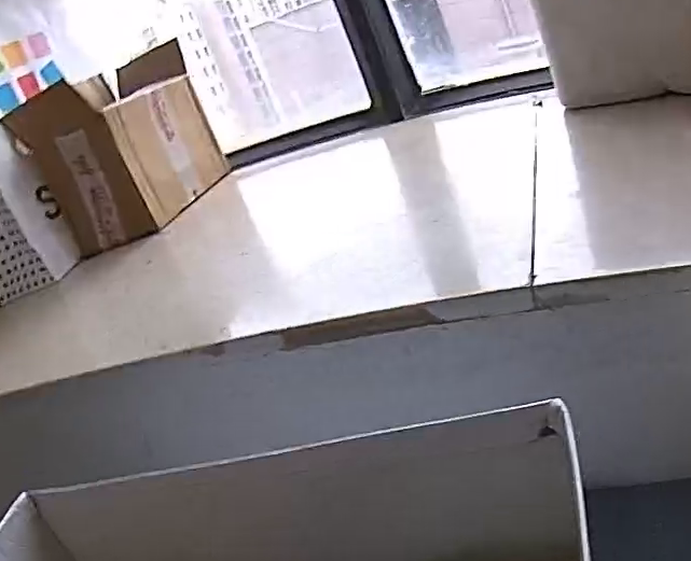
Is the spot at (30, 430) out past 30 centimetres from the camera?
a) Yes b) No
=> a
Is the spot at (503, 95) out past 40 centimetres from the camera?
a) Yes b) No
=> a
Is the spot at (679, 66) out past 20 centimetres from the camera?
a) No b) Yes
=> b
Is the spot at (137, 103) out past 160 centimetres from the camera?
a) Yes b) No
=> b
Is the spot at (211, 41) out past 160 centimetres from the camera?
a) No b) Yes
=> a
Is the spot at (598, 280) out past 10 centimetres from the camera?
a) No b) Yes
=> b
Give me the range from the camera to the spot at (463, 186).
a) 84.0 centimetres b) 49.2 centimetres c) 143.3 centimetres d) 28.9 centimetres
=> b
